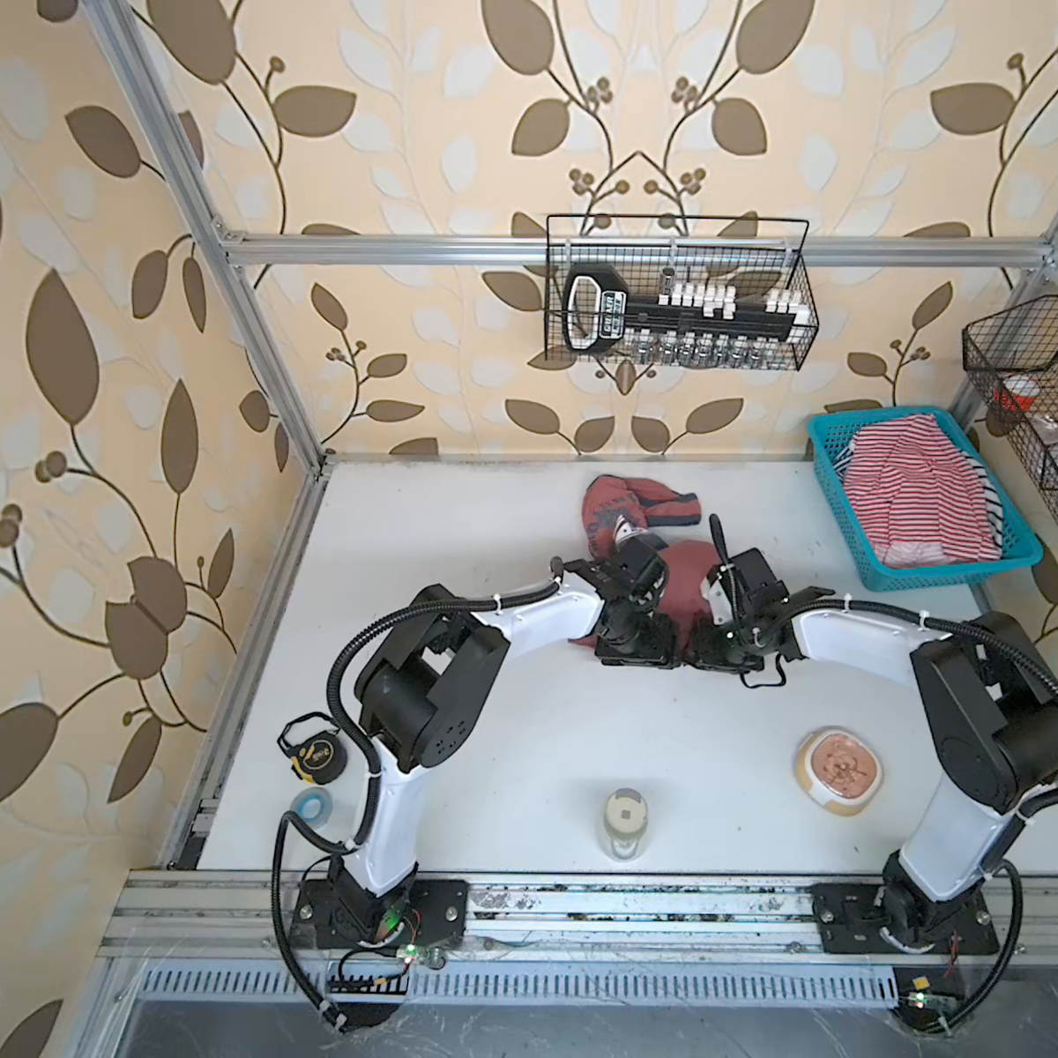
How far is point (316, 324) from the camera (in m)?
1.043
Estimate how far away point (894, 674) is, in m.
0.577
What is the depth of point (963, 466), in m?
1.082
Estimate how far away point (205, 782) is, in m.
0.908
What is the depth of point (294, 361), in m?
1.104
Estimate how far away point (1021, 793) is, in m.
0.495
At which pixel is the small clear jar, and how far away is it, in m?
(624, 827), 0.725 m
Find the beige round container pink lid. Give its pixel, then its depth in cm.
(839, 770), 84.0 cm
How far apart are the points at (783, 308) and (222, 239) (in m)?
0.783
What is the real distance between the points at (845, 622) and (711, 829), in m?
0.363
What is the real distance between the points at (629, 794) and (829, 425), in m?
0.752
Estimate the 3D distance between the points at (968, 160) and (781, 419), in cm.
46.3
